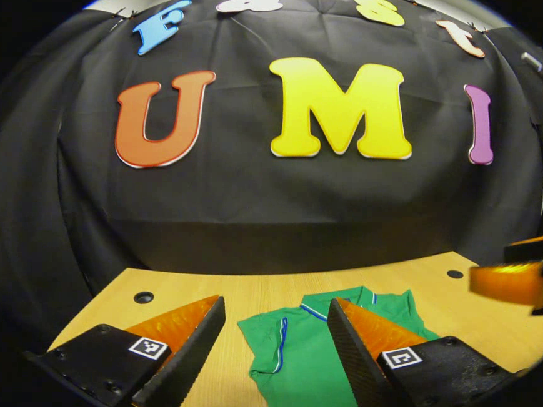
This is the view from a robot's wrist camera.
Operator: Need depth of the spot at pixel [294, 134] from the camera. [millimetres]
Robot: I'd estimate 387 millimetres.
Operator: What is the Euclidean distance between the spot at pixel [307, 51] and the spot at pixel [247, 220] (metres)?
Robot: My estimate is 0.476 metres.
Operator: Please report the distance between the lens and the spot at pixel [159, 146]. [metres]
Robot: 0.369 metres, roughly.
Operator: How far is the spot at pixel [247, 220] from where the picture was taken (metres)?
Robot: It's about 0.435 metres away.
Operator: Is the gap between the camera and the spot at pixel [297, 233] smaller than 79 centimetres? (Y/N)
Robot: Y
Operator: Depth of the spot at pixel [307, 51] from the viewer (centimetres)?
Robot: 33.3 centimetres, roughly.
